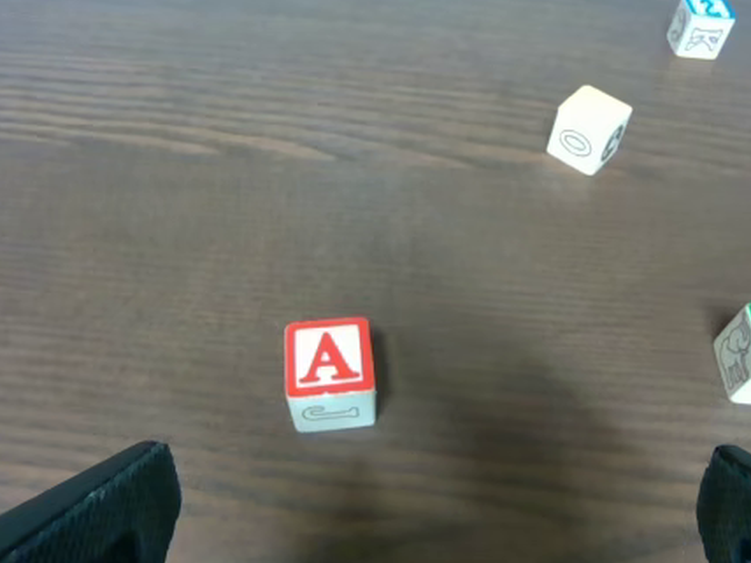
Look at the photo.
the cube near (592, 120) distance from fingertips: 24.0cm
